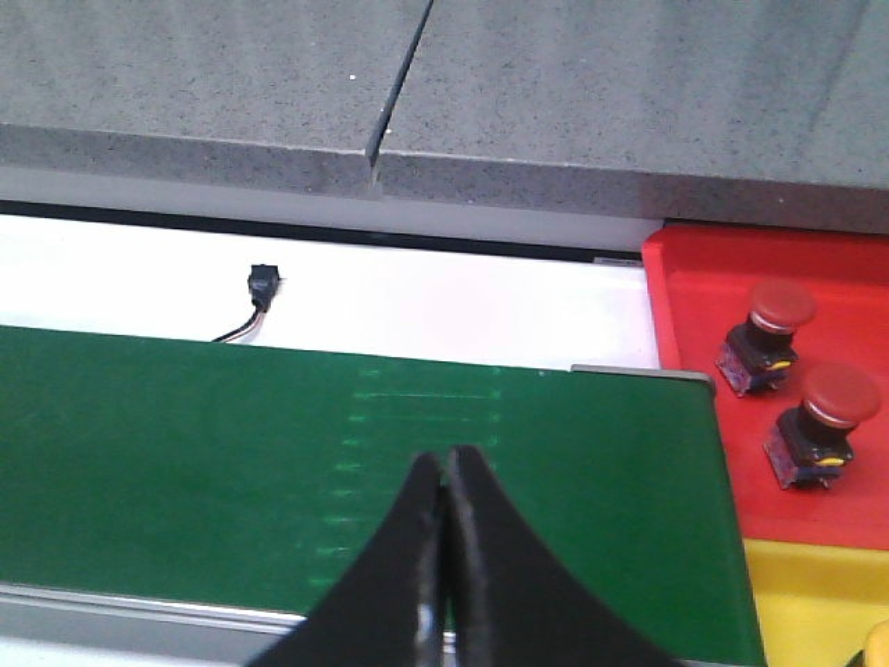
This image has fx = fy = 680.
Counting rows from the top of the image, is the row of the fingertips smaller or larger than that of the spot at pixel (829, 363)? The row number is larger for the fingertips.
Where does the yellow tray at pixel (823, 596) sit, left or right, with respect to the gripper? Right, no doubt.
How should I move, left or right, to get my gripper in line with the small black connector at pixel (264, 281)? Hmm, left.
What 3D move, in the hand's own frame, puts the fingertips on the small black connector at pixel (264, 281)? In the gripper's own frame, the offset from the fingertips to the small black connector at pixel (264, 281) is 13.8 cm to the left, 8.4 cm down and 39.2 cm forward.
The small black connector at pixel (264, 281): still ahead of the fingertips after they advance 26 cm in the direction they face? yep
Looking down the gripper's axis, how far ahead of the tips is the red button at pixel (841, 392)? I'd say 22.8 cm.
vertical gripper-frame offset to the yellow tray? A correction of 19.3 cm down.
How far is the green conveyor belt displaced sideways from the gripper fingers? 13.7 cm to the left, more or less.
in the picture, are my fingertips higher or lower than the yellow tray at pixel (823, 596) The fingertips are higher in the picture.
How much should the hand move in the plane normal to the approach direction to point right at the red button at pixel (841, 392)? To line the gripper up with the red button at pixel (841, 392) in its own frame, it should move 20.5 cm to the right and 9.2 cm down.
